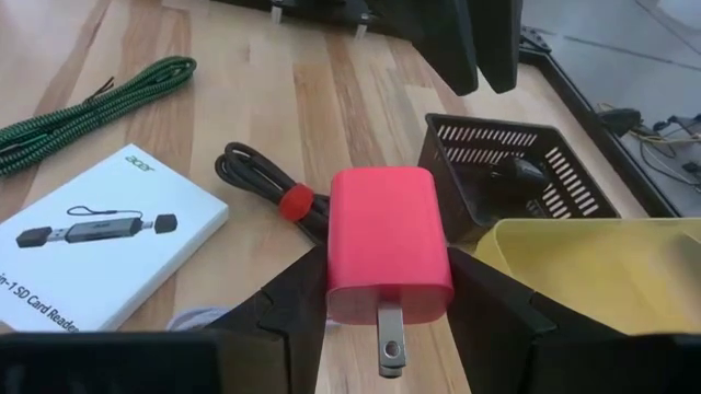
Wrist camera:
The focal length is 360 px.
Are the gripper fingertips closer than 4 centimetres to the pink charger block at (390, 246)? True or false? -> true
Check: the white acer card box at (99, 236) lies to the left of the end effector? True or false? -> true
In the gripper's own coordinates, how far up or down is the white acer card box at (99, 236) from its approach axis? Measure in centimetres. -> down 3.5 centimetres
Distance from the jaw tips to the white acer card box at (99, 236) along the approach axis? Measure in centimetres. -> 8.4 centimetres
